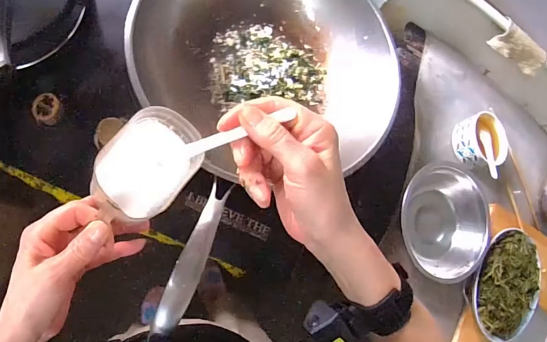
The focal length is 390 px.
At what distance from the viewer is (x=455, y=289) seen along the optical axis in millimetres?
603

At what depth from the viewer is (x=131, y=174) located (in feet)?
0.989

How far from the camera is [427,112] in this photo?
2.092ft

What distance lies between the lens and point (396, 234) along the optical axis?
0.598 m

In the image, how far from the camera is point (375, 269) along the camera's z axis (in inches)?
11.65

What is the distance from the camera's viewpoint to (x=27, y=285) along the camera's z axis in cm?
22.9

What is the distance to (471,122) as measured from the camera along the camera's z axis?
1.942ft

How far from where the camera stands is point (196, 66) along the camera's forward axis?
1.693ft
